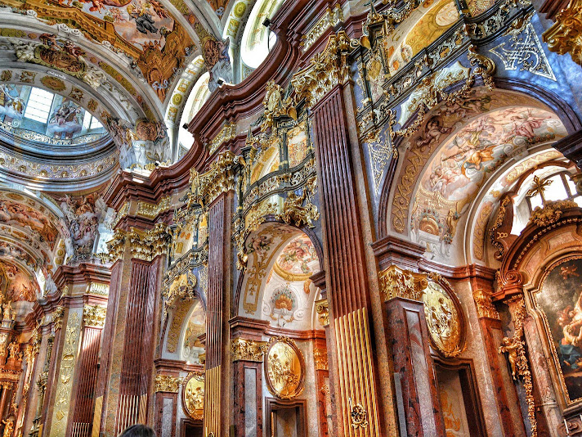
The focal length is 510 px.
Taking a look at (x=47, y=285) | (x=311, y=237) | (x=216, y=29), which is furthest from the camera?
(x=47, y=285)

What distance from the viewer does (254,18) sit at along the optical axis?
12.1 metres

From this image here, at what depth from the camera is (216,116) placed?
38.6 feet

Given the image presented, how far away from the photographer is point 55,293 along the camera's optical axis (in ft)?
67.1

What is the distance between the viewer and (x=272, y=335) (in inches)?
397

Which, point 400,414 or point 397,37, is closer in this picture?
point 400,414

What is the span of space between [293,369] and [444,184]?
16.3ft

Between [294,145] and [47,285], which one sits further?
[47,285]

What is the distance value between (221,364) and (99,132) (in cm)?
1551

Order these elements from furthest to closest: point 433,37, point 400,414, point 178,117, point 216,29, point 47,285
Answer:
point 47,285
point 178,117
point 216,29
point 433,37
point 400,414

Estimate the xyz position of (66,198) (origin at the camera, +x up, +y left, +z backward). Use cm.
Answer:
(81, 910, -2053)

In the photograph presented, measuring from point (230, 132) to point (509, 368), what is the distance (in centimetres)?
723

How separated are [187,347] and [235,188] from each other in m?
4.28

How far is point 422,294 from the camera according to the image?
6498 millimetres

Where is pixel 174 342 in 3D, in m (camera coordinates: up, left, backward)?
(-2.94, 2.76, -12.04)

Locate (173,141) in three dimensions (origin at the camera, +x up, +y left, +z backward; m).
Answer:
(2.29, 3.48, -15.04)

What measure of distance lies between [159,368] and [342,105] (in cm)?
749

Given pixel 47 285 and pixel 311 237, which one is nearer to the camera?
pixel 311 237

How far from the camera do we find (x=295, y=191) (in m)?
8.77

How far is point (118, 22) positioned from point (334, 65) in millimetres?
8641

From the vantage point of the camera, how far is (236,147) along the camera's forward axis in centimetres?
1106

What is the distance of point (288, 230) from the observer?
366 inches

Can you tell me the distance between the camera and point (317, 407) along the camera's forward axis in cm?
1022
